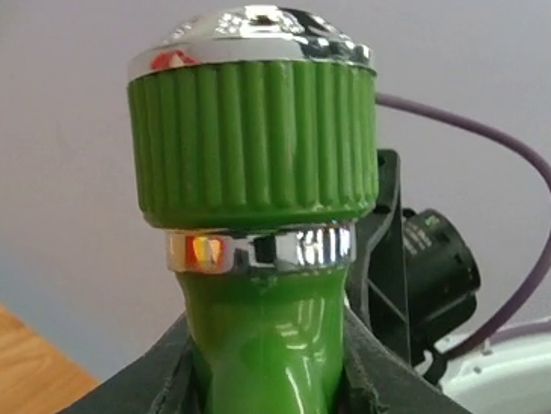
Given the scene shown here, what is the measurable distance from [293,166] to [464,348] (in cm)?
35.7

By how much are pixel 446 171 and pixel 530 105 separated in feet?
0.406

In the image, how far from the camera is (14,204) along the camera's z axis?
881 mm

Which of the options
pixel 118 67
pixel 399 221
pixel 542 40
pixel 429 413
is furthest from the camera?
pixel 118 67

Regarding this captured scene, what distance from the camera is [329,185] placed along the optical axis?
10.1 centimetres

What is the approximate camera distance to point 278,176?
0.324 ft

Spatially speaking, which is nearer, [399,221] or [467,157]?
[399,221]

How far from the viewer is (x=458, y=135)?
0.789m

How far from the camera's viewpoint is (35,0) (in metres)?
0.860

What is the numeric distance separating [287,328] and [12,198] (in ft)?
2.815

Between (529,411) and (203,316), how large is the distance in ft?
1.319

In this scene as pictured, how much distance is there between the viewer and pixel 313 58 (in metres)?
0.100

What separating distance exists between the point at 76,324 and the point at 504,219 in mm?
572

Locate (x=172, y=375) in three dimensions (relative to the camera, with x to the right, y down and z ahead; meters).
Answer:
(-0.016, 0.026, 0.098)

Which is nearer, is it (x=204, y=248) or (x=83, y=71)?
(x=204, y=248)

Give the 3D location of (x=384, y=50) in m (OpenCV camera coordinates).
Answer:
(0.131, -0.188, 0.797)

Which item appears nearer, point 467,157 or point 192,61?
point 192,61

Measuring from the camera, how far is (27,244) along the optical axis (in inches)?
34.72

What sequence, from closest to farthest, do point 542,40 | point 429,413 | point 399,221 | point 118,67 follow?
point 429,413
point 399,221
point 542,40
point 118,67

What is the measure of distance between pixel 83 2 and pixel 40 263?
349 millimetres

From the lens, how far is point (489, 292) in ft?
2.605

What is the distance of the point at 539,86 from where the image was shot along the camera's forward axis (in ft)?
2.535

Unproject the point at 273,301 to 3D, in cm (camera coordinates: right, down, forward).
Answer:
(0.0, 1.5, 10.2)
